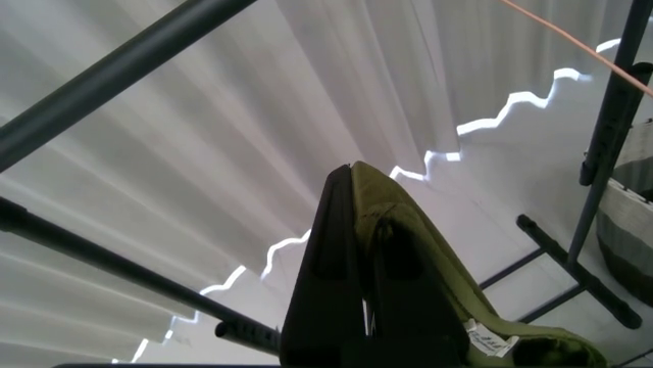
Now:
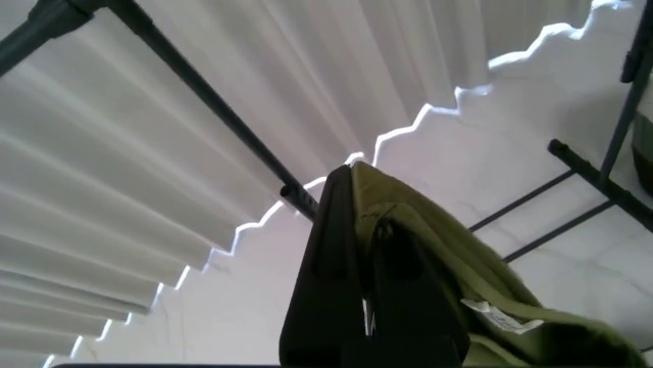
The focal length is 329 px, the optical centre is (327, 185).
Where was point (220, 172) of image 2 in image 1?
[180, 242]
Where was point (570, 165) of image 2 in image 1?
[539, 243]
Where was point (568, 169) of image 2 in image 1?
[538, 247]
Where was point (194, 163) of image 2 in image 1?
[151, 235]
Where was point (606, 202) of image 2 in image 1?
[576, 287]
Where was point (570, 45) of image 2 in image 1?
[536, 114]
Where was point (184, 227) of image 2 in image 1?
[141, 298]
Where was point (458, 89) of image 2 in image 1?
[429, 154]
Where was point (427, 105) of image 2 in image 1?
[396, 168]
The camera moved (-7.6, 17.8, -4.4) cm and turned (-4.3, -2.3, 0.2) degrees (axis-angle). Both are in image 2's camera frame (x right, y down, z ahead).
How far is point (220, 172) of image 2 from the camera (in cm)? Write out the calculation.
Same point in image 1: (180, 242)
Lens distortion: small
Corrected for the turn = (180, 242) rotated by (4.3, 2.3, -0.2) degrees = (197, 217)
Shift in y = 217 - 172 = 45 px
Pixels from centre = 217 - 185 = 32 px
Depth = (focal length * move down - pixels from centre * move ahead) / shift = (329 * 17.8 - 32 * (-4.4)) / 45 = (5856.2 - (-140.8)) / 45 = 5997 / 45 = 133.3 cm
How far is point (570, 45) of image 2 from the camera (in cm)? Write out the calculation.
Same point in image 1: (536, 114)
Lens distortion: small
Corrected for the turn = (536, 114) rotated by (4.3, 2.3, -0.2) degrees = (559, 85)
Shift in y = 85 - 45 = 40 px
Pixels from centre = 85 - 185 = -100 px
Depth = (focal length * move down - pixels from centre * move ahead) / shift = (329 * 17.8 - (-100) * (-4.4)) / 40 = (5856.2 - 440) / 40 = 5416.2 / 40 = 135.4 cm
